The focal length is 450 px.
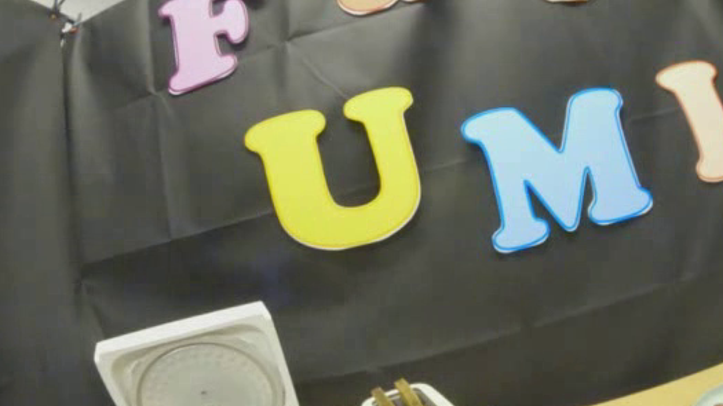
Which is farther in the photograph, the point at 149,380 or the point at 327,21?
the point at 327,21

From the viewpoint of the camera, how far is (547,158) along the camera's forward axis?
83.0cm

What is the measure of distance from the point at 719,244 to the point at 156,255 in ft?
4.238

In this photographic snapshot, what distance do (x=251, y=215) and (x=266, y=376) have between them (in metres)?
0.439

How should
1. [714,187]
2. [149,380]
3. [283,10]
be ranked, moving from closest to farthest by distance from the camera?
1. [149,380]
2. [714,187]
3. [283,10]

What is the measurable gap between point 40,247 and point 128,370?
1.918 ft

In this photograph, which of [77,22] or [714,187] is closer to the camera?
[714,187]

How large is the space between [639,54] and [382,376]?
0.999 meters

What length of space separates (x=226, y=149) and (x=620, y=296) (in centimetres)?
92.8

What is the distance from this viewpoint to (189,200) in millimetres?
947

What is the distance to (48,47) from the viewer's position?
97.3 centimetres

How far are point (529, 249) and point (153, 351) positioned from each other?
2.309 ft

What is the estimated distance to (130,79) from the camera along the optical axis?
1.005m

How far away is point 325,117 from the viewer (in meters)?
0.922

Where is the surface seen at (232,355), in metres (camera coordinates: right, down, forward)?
(-0.180, 0.236, 0.553)

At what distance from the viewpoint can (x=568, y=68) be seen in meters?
0.839

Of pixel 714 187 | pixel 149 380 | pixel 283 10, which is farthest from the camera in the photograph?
pixel 283 10

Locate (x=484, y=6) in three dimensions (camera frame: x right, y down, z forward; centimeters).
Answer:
(27.0, -50.7, 87.1)

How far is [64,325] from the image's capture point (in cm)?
82.8

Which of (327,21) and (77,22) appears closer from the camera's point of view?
(327,21)

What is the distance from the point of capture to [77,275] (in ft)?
3.045

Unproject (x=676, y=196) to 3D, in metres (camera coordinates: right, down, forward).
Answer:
(0.671, -0.031, 0.765)

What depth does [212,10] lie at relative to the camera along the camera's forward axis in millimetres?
999
